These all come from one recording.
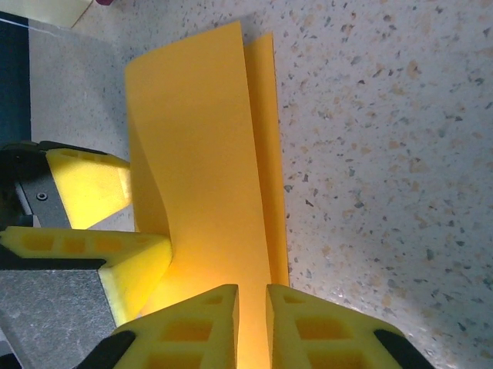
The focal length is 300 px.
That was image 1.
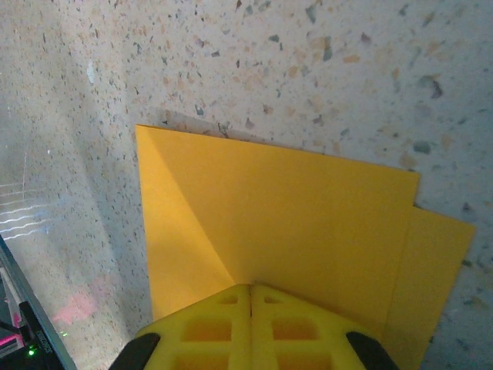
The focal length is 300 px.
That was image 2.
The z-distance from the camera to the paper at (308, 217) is 74 millimetres.
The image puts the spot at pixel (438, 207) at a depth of 55 millimetres.
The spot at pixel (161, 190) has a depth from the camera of 116 millimetres.
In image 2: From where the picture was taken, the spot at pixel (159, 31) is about 100 millimetres away.
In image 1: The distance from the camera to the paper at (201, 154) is 142 millimetres.
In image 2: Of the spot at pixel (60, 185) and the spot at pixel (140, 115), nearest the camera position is the spot at pixel (140, 115).
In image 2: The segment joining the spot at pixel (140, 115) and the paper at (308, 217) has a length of 81 millimetres.
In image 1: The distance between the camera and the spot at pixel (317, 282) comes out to 119 millimetres.
